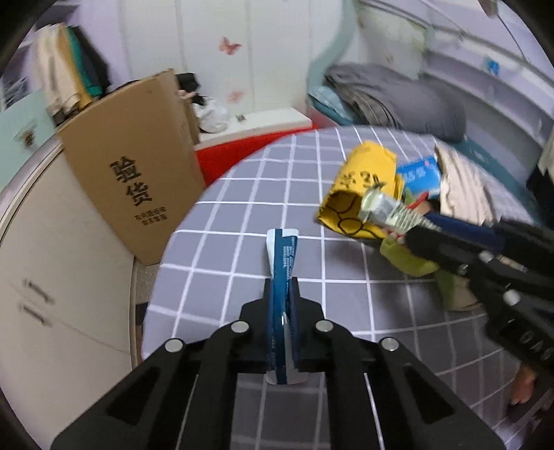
nearer of the flat blue wrapper at (282, 256) and the checked desk at (221, 249)	the flat blue wrapper
farther one between the point at (104, 260) and the point at (439, 336)	the point at (104, 260)
more distant: the point at (309, 394) or the point at (126, 130)	the point at (126, 130)
farther item, the point at (322, 318) vs the point at (133, 218)	the point at (133, 218)
